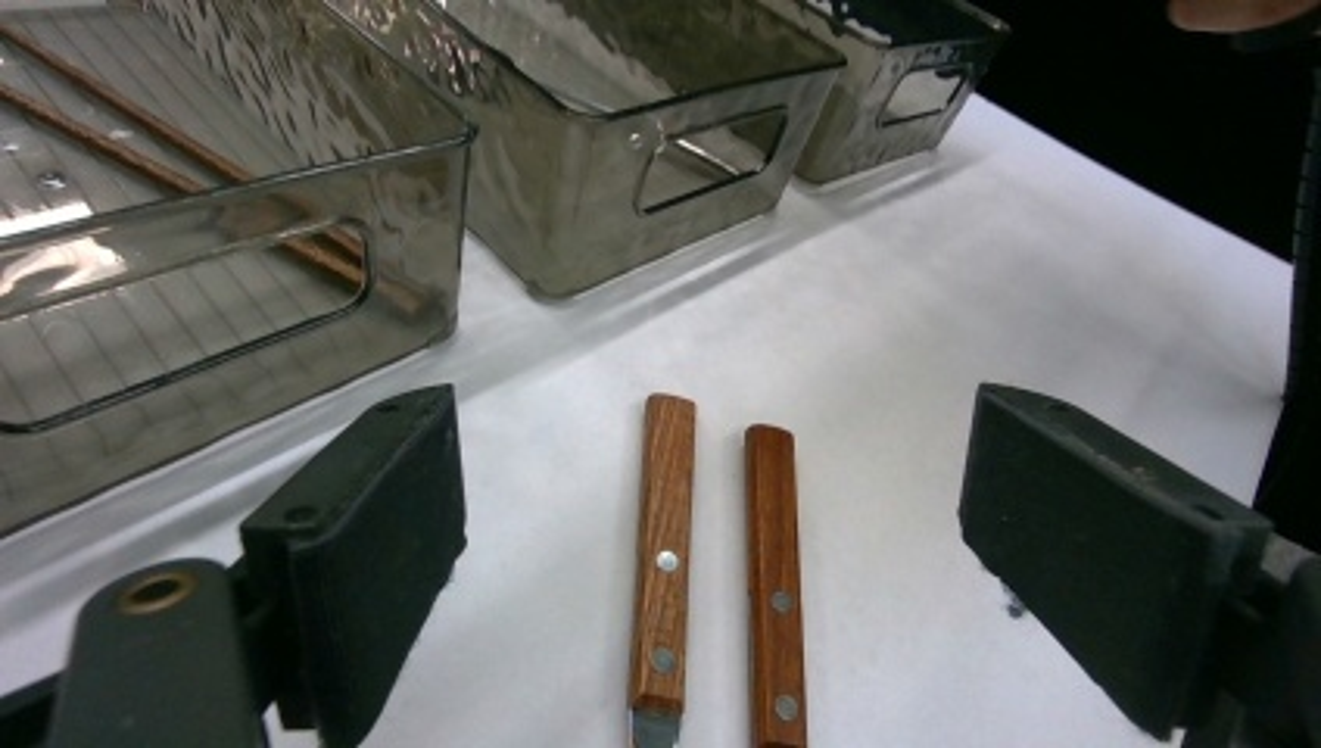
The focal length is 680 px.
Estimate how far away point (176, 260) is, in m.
0.139
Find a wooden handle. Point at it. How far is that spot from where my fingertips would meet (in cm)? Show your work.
Where the fingertips would meet: pixel (717, 419), depth ≈ 11.4 cm
Wooden handle: pixel (774, 484), depth ≈ 20.8 cm
Forward = object depth - fingertip depth = 20.8 - 11.4 = 9.4 cm
Right of the fingertips ≈ 2.6 cm
Down from the fingertips ≈ 2.6 cm
Total distance = √(forward² + right² + down²) = √(9.4² + 2.6² + 2.6²) = 10.1 cm
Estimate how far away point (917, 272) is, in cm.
33.4
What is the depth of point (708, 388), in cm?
24.4
